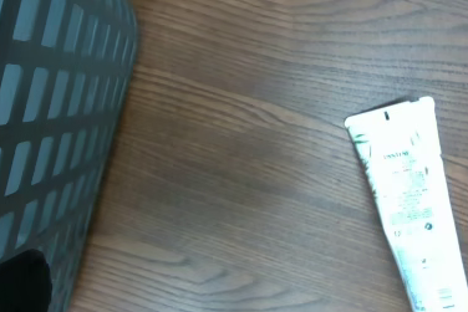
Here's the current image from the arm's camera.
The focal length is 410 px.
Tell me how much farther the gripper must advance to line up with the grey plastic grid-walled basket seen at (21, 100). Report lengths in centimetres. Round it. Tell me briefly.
About 9 cm.
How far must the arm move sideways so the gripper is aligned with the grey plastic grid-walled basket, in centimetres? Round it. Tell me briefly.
Looks like 10 cm left.
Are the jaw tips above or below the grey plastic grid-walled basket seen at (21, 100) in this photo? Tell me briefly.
In the photo, the jaw tips are below the grey plastic grid-walled basket seen at (21, 100).
